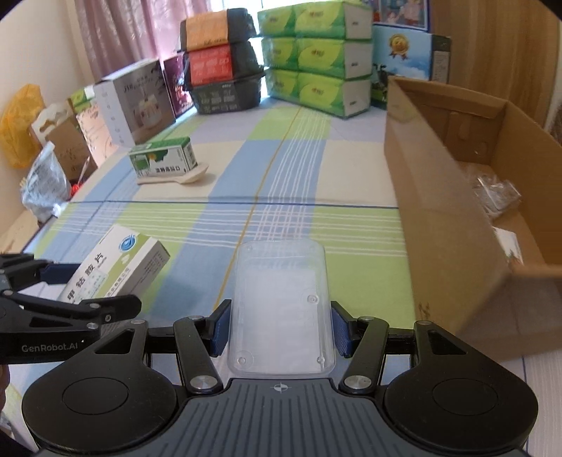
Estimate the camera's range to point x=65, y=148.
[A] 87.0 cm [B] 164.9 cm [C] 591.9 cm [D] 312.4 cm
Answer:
A
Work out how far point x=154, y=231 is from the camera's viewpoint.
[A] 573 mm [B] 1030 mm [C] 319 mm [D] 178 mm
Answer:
C
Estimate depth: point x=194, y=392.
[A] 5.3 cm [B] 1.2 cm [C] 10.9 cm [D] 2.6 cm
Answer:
A
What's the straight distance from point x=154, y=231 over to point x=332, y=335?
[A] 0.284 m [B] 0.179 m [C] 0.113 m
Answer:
A
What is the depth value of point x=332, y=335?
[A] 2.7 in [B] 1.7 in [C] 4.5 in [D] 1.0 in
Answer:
C
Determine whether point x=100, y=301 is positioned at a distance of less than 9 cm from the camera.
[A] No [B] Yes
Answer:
A
